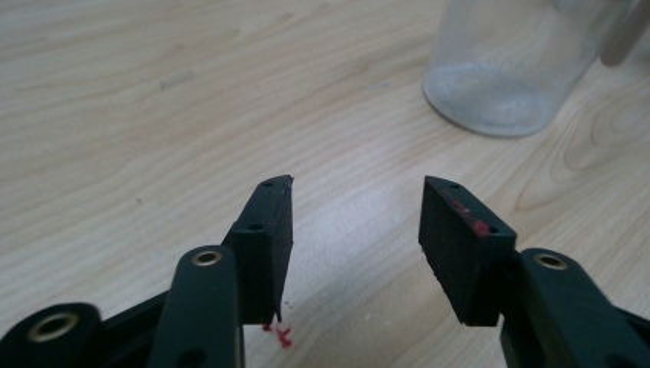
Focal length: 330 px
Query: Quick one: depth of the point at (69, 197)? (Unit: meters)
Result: 0.150 meters
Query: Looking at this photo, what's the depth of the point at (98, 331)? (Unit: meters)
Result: 0.054 meters
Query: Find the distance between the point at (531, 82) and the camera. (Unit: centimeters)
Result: 16.6 centimeters
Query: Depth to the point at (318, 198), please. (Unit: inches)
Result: 6.1 inches
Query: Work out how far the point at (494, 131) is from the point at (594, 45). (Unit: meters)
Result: 0.057 meters
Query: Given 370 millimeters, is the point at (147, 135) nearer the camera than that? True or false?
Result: True
